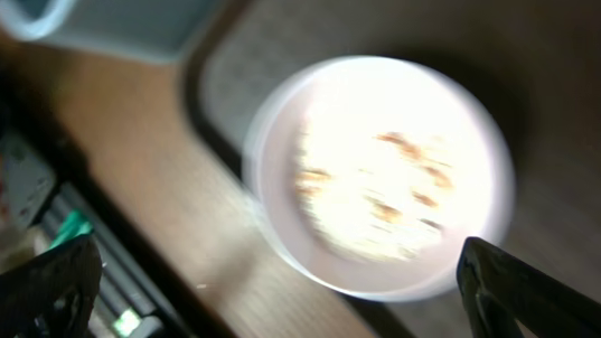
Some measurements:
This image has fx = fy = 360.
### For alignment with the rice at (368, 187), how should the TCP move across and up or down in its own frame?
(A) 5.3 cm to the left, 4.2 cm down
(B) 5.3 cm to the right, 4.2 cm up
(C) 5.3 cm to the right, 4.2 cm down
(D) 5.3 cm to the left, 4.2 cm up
(C) 5.3 cm to the right, 4.2 cm down

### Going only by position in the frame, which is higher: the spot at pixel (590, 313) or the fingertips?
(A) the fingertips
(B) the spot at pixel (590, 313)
(A) the fingertips

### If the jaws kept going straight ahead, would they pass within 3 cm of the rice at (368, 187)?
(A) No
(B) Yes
(A) No

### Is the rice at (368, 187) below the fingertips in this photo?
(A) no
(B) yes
(A) no

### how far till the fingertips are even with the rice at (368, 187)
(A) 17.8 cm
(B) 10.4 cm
(B) 10.4 cm

